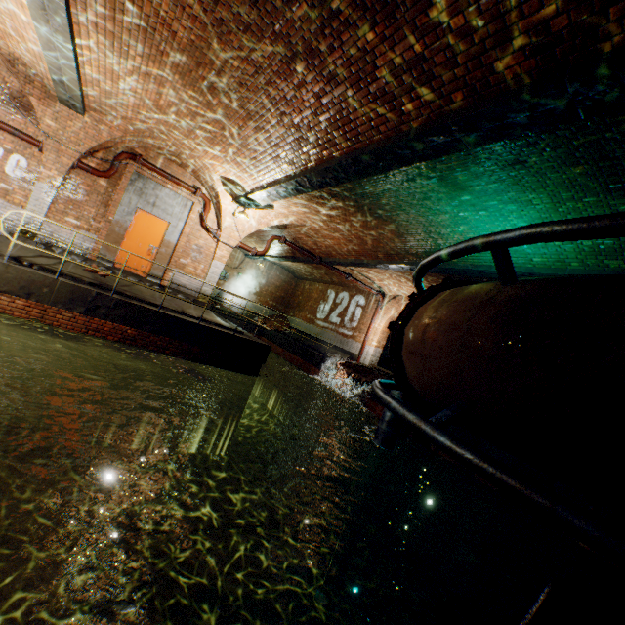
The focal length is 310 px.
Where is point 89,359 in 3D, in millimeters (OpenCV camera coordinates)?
(-6136, 1302, 8594)

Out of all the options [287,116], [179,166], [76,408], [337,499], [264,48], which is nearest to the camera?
[264,48]

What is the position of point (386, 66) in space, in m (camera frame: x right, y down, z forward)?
(0.94, -3.14, 3.99)

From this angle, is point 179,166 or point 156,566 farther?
point 179,166

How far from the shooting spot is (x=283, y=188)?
8156 millimetres

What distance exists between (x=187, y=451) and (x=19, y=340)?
18.9 feet

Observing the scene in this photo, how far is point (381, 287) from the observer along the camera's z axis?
674 inches

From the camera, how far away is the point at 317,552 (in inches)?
379

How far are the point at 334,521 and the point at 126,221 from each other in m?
12.5

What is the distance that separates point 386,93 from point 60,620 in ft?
33.8

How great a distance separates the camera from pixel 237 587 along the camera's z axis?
7629mm

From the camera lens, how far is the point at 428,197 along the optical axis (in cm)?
683

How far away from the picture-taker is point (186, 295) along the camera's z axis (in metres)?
11.7

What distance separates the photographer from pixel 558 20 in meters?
2.79

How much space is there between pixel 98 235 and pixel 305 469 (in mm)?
11982

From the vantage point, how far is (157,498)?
29.2ft

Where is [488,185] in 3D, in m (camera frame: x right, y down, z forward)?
(3.18, -2.30, 5.63)

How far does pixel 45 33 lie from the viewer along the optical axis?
548cm

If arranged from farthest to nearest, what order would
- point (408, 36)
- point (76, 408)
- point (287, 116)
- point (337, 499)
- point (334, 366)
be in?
point (334, 366)
point (337, 499)
point (76, 408)
point (287, 116)
point (408, 36)

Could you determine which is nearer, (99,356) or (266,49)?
(266,49)

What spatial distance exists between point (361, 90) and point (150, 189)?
28.5ft

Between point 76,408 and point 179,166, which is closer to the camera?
point 76,408

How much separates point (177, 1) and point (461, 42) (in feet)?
12.7
